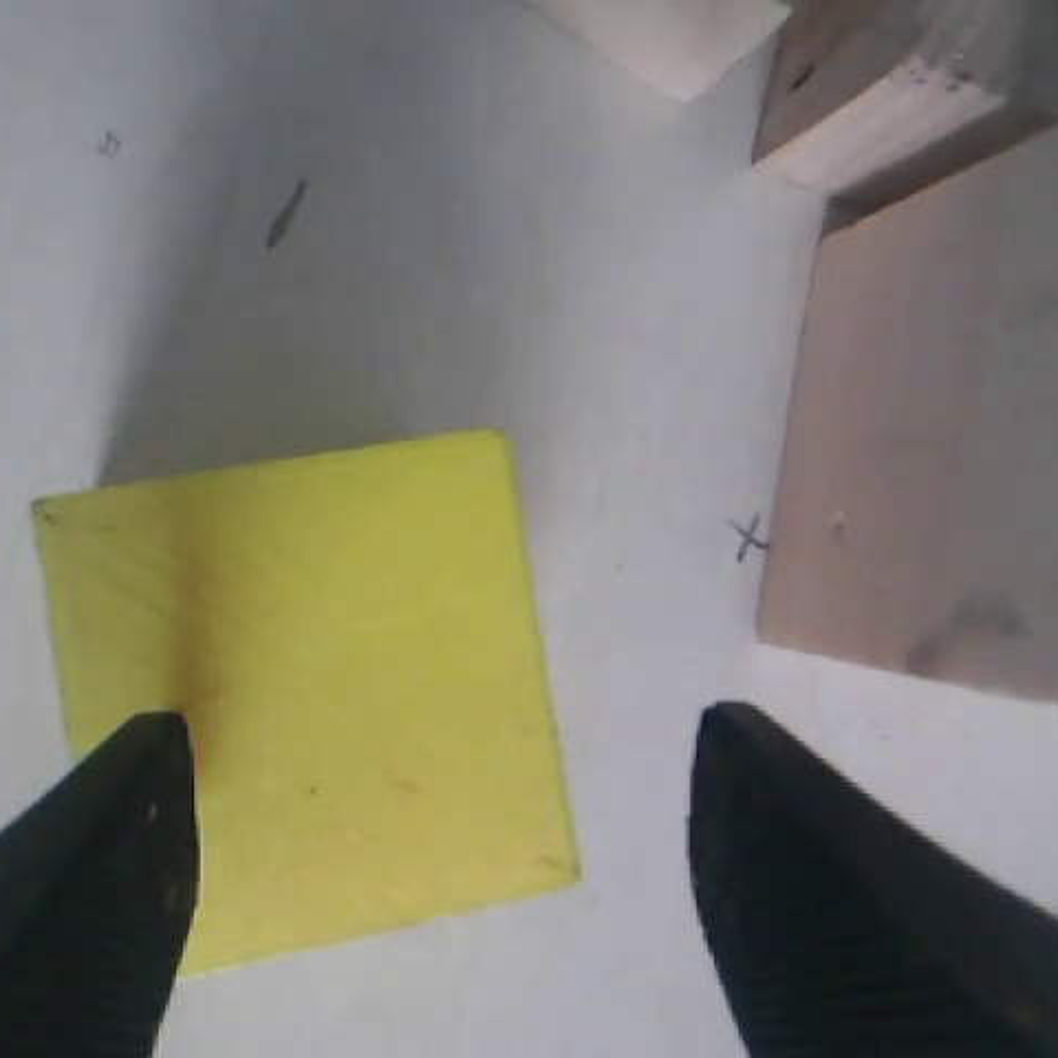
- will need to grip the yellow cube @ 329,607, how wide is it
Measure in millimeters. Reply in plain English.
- Side to side, the width of the yellow cube @ 329,607 is about 59 mm.
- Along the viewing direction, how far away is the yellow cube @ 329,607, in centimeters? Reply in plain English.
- The distance between the lens and the yellow cube @ 329,607 is 13.7 cm.
